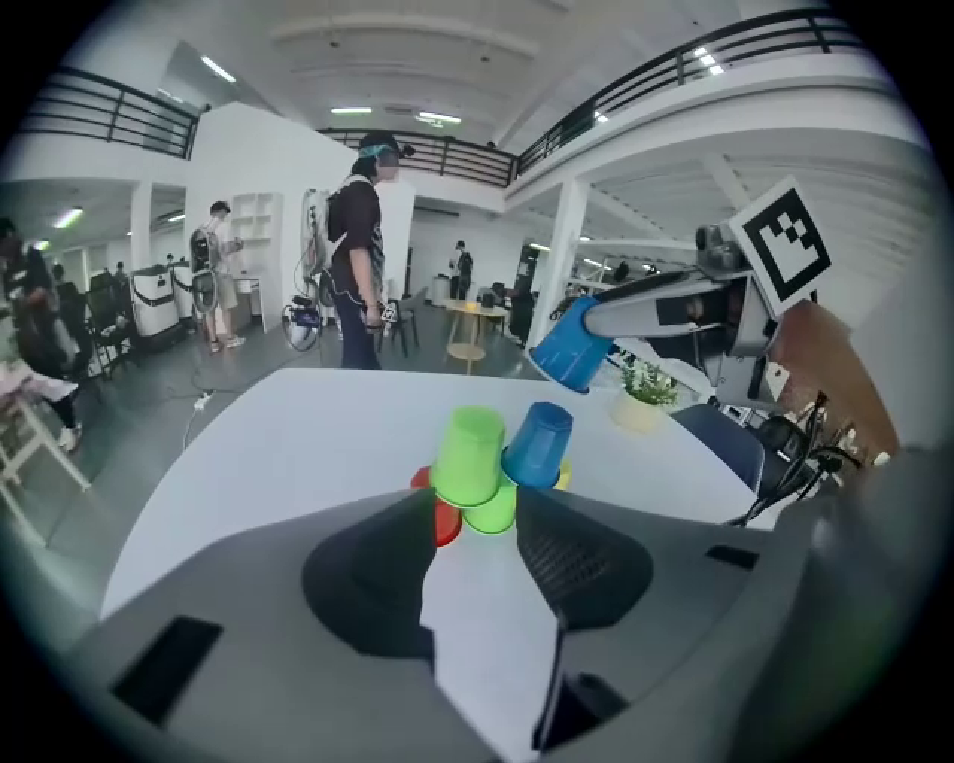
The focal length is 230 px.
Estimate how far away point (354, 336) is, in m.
1.16
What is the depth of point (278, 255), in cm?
282.5
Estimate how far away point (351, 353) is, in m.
1.21
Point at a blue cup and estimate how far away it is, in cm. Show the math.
Pixel: (531, 459)
Edges: (514, 438), (564, 452)
Size in the image = √((564 − 514)² + (452 − 438)²) = 52 px
Real size ≈ 5.4 cm
Depth = focal length × real size / size in the image = 230 × 5.4 / 52 = 23.9 cm
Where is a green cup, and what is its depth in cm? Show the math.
Pixel: (465, 476)
Edges: (441, 446), (500, 466)
Size in the image = √((500 − 441)² + (466 − 446)²) = 62 px
Real size ≈ 5.8 cm
Depth = focal length × real size / size in the image = 230 × 5.8 / 62 = 21.5 cm
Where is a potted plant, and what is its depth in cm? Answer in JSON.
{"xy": [647, 391], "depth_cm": 50.4}
